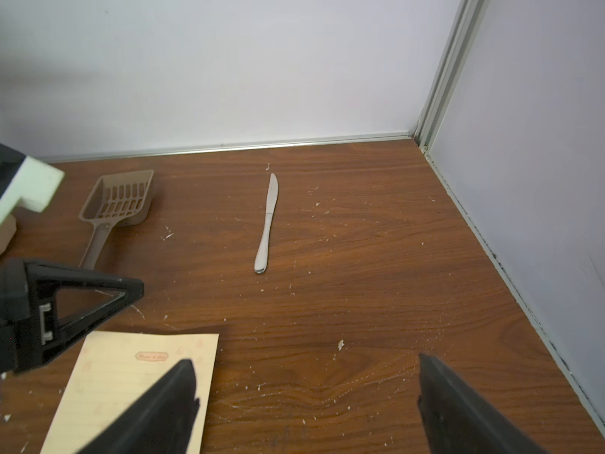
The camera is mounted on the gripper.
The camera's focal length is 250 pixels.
Query: Work out how far point (323, 274) is from the camera's viewpoint. Measure in millimeters. A rough figure will do. Digits only.
Result: 368
Query: Seen from the camera, which is farther off, point (176, 284) or point (105, 86)?
Result: point (105, 86)
Query: Point (376, 20) — depth, in millimeters? A rough figure will do. Digits only.
Result: 457
Query: how far away is point (559, 342) from the camera in this shot
Measure in millimeters. A rough figure will do. Digits only.
Result: 339
Query: Depth estimate for point (304, 84), please. Measure in millimeters. A rough figure will do. Digits only.
Result: 504
